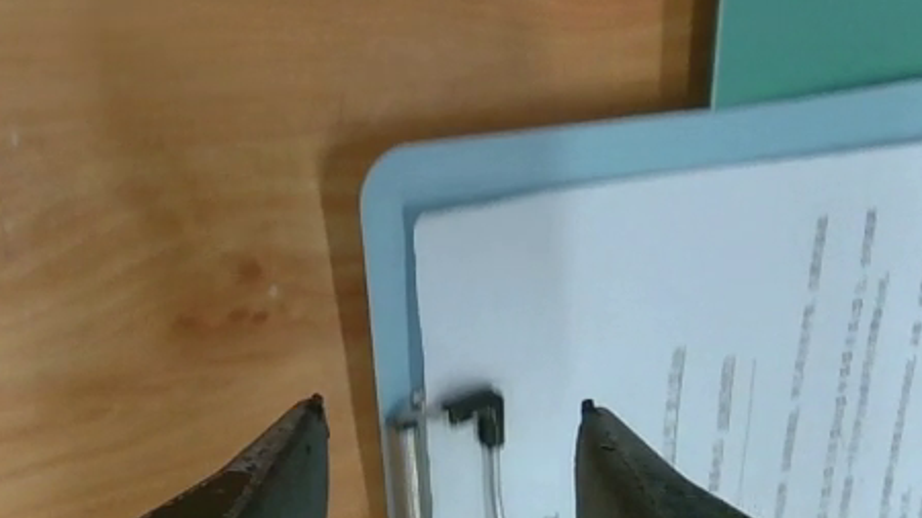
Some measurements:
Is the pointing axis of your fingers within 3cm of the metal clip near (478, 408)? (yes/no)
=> no
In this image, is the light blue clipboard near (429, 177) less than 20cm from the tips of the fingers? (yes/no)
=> yes
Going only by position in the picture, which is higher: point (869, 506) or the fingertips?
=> the fingertips
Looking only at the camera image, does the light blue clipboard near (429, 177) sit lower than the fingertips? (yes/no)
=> no
